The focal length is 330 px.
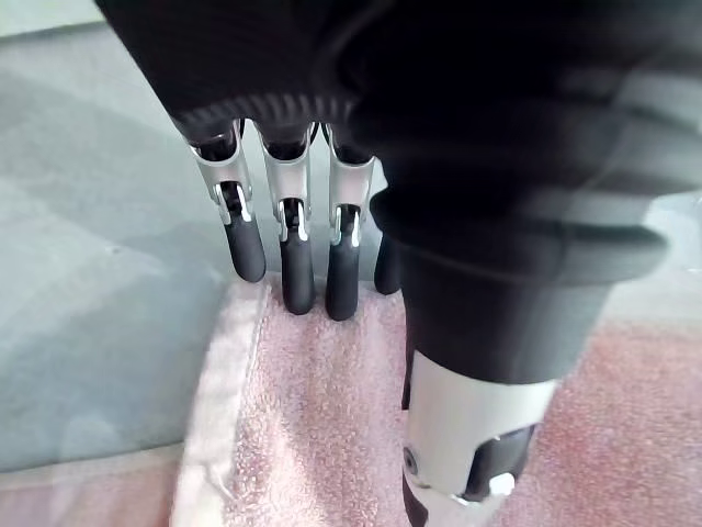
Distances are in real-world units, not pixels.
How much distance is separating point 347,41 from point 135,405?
15.0cm

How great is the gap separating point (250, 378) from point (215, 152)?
8.4 cm

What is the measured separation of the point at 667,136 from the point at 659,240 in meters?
0.030

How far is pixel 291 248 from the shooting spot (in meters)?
0.128

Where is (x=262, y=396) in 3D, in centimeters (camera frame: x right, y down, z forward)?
(-3.7, 4.8, 12.8)

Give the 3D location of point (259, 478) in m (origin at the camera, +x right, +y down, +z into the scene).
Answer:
(-0.036, 0.073, 0.118)

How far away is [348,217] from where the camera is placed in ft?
0.404

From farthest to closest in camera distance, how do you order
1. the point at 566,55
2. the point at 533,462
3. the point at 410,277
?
the point at 533,462
the point at 410,277
the point at 566,55

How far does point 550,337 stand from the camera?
5.3 centimetres

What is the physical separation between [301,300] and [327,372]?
0.103 feet

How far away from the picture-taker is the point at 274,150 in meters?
0.104

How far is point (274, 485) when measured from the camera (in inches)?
4.65

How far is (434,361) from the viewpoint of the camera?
62mm

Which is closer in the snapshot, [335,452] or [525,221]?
[525,221]

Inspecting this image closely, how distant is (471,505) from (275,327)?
9.3 centimetres

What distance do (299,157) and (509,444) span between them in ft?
0.321

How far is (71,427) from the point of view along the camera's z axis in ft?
0.438

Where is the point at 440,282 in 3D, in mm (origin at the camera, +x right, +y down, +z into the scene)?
(14, 1, 55)

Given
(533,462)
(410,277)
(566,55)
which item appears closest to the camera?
(566,55)

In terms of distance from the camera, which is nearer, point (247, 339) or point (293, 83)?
point (293, 83)

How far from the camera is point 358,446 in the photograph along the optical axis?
0.410 feet

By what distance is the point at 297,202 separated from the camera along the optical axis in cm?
12.4

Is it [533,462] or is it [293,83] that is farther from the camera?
[533,462]
